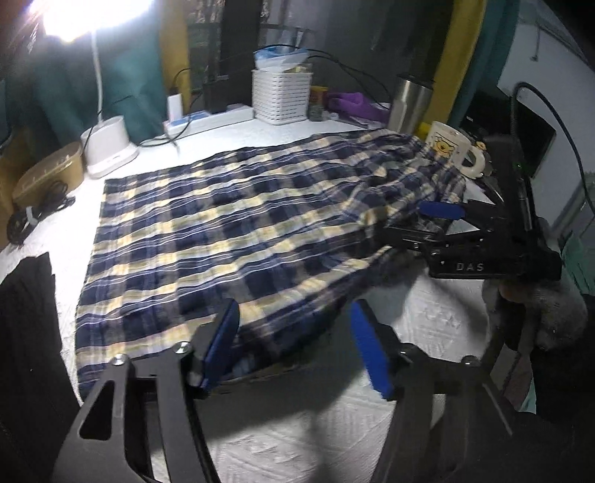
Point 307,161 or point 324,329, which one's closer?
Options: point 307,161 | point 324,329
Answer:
point 324,329
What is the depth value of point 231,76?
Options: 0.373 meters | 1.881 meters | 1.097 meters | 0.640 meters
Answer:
0.373 meters
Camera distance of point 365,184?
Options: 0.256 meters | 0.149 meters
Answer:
0.256 meters
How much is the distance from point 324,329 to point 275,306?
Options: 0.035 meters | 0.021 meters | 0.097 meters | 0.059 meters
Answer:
0.035 meters
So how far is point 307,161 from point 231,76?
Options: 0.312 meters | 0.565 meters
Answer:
0.312 meters
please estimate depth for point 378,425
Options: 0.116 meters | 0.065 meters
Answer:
0.116 meters
